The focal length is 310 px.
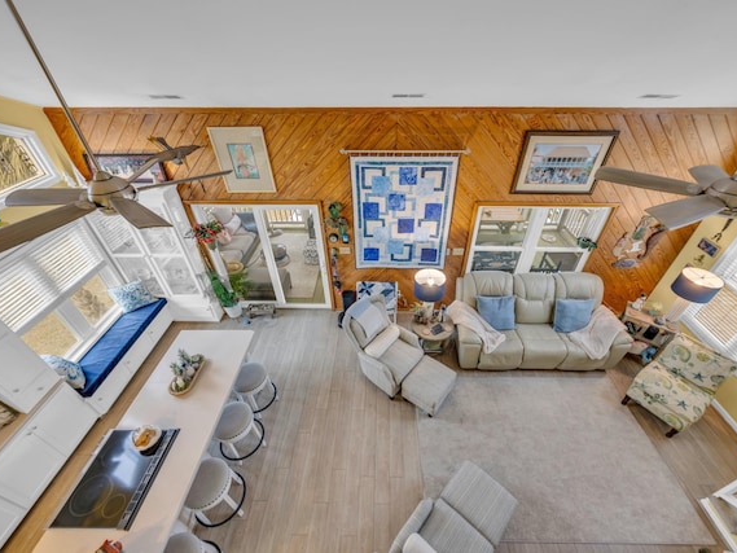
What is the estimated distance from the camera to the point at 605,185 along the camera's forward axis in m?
4.00

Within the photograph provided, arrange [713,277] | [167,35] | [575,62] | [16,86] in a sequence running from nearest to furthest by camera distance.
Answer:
[167,35]
[575,62]
[16,86]
[713,277]

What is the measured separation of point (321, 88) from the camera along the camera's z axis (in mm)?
2782

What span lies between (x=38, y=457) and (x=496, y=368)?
17.3ft

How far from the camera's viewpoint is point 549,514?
2991 millimetres

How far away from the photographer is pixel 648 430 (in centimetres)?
359

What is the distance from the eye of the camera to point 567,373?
4.26m

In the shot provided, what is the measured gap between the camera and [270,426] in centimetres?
381

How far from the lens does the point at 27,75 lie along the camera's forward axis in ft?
8.37

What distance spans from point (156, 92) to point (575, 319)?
18.0ft

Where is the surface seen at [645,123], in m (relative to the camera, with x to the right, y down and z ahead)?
(3.27, -1.80, 3.57)

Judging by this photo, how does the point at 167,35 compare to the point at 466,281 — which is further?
the point at 466,281

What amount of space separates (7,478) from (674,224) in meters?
5.67

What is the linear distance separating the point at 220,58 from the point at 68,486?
4479mm

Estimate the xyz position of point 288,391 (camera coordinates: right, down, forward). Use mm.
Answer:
(-1062, 1537, 4186)

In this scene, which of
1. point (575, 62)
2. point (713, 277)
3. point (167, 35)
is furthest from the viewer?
point (713, 277)

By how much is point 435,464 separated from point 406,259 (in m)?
2.72

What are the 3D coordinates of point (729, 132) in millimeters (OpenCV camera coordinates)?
(4204, -1672, 3488)

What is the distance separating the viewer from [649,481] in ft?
10.4

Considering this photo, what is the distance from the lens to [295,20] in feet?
5.09

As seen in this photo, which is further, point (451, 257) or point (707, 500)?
point (451, 257)

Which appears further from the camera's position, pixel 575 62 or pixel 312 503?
pixel 312 503

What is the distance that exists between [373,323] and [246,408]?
5.62 ft
